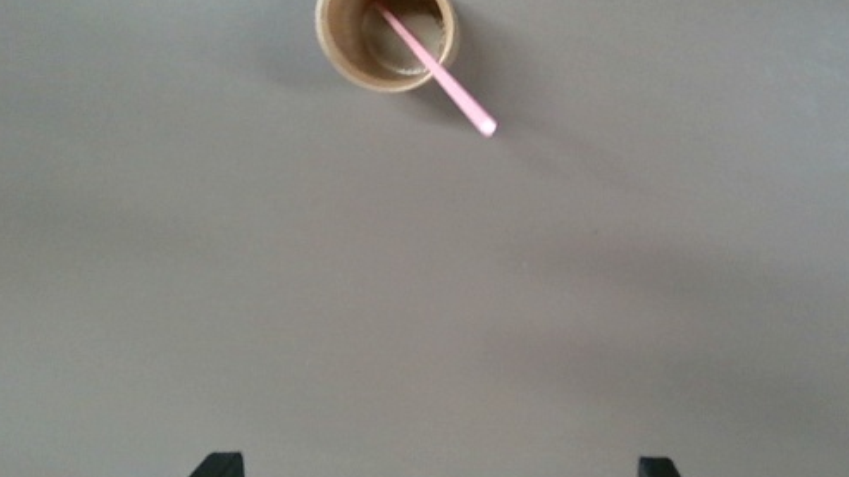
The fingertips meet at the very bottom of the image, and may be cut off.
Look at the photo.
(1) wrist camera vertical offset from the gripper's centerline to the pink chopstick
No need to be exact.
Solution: 116 mm up.
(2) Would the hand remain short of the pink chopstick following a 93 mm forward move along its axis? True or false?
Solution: True.
